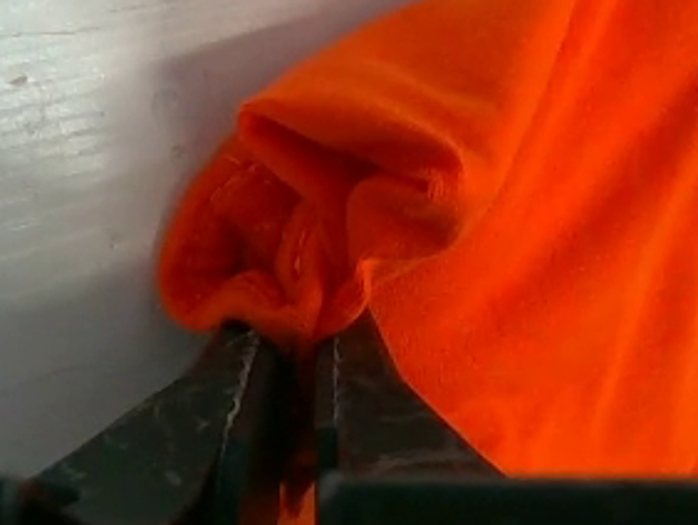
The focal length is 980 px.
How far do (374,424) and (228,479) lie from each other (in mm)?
18

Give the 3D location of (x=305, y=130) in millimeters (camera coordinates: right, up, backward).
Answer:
(-6, 17, -125)

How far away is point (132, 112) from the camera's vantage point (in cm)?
12.3

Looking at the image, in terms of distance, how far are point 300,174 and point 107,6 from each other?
3.3cm

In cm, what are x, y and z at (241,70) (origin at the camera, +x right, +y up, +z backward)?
(-1.5, 2.7, -13.3)

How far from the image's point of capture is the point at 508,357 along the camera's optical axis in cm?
17.7

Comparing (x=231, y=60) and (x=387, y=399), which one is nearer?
(x=387, y=399)

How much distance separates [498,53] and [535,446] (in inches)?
3.42

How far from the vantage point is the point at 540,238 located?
176mm

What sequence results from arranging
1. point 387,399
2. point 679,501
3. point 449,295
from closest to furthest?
point 679,501
point 387,399
point 449,295

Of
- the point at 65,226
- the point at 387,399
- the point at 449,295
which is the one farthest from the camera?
the point at 449,295

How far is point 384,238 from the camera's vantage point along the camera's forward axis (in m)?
0.128

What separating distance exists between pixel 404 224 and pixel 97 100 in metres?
0.042

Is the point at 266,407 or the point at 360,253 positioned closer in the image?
the point at 266,407

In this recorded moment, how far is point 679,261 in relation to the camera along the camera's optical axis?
0.665 feet

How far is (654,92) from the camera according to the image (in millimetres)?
180

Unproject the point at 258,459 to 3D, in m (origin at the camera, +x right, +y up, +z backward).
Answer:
(-0.009, -0.019, -0.096)

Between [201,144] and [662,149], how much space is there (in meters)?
0.096

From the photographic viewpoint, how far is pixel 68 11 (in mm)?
112

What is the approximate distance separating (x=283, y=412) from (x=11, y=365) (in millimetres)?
36

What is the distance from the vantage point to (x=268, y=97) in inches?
4.94

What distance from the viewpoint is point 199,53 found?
127mm

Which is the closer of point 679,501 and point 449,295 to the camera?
point 679,501
